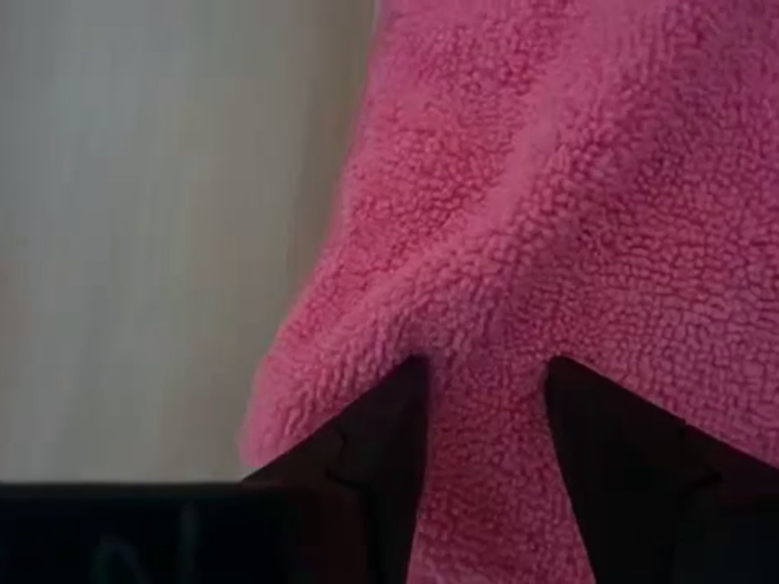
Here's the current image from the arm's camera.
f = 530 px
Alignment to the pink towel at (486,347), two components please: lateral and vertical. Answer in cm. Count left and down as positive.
+0, -1
